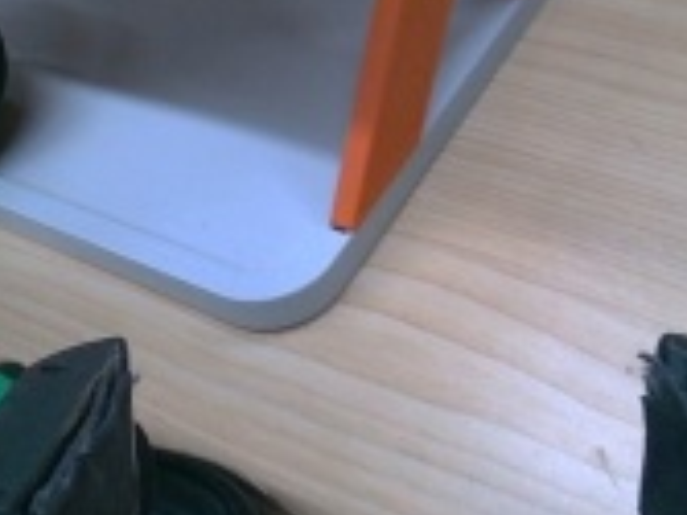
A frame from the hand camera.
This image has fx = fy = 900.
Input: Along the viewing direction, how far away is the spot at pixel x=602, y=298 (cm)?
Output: Approx. 22.6 centimeters.
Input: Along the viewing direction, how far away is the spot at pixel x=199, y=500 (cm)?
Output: Approx. 17.2 centimeters.
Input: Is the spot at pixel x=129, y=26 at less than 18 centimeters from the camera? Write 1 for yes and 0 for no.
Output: 0
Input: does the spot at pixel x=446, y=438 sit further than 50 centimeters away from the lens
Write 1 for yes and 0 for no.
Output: 0
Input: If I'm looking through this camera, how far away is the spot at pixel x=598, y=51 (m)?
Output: Approx. 0.282 meters.
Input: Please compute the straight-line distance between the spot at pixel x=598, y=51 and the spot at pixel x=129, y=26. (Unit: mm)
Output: Approx. 155 millimeters.
